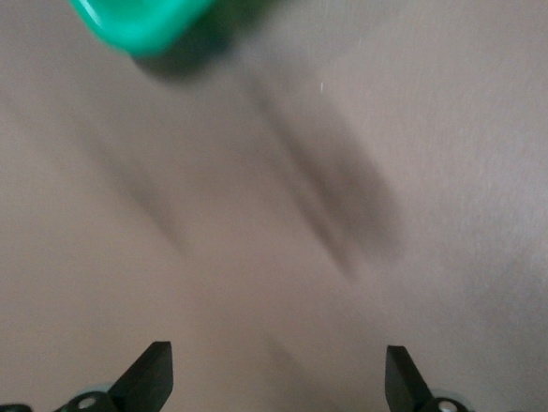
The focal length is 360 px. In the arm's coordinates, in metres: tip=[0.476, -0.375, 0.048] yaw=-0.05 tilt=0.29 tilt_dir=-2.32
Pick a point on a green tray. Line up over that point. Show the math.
Green tray: pixel (131, 22)
Going straight down, the gripper lands at: (300, 310)
Gap right in the picture ≈ -0.061 m
Gap up in the picture ≈ 0.146 m
Picture right, in the arm's axes = (cos(yaw), sin(yaw)) = (cos(-0.05), sin(-0.05)) = (0.999, -0.050)
Picture up, in the arm's axes = (-sin(yaw), cos(yaw)) = (0.050, 0.999)
Move = gap right × picture right + gap up × picture up = -0.061 × (0.999, -0.050) + 0.146 × (0.050, 0.999) = (-0.054, 0.149) m
Goal = tip + move = (0.476, -0.375) + (-0.054, 0.149) = (0.422, -0.226) m
Length of the move = √((-0.054)² + 0.149²) = 0.158 m
Lined up before moving (within 0.02 m)? 0.158 ≥ 0.02, so no
